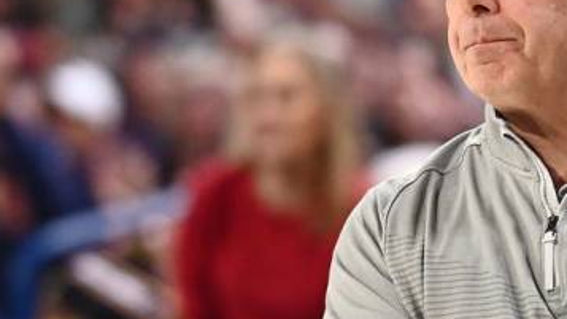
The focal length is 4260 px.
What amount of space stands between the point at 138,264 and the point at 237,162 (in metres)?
3.23

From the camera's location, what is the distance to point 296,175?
1129cm

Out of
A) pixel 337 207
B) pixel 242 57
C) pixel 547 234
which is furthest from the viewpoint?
pixel 242 57

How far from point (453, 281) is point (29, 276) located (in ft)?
35.5

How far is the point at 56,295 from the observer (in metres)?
14.5

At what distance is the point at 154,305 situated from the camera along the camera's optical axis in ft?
45.9

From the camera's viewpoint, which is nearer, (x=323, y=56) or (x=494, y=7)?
(x=494, y=7)

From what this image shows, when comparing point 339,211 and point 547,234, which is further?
point 339,211

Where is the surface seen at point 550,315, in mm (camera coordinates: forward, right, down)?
(5225, 327, 191)

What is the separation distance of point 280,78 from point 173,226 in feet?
11.0

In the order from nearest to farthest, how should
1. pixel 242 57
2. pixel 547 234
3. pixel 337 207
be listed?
pixel 547 234 < pixel 337 207 < pixel 242 57

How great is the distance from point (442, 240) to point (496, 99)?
19 centimetres

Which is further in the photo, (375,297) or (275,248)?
(275,248)

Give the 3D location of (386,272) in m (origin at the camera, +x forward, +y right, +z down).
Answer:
(5.46, 0.13, 0.14)

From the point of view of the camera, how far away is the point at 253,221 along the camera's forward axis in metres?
11.5

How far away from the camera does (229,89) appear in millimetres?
18114

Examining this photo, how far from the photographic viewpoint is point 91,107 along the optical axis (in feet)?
61.5

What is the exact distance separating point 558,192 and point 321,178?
19.4 ft

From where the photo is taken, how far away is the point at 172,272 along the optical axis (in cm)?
1397

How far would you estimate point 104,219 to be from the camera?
1667 cm

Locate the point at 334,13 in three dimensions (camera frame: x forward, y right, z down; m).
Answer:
(19.87, 0.24, -0.68)

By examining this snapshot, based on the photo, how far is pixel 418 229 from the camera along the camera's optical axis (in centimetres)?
546

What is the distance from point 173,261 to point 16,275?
391 cm
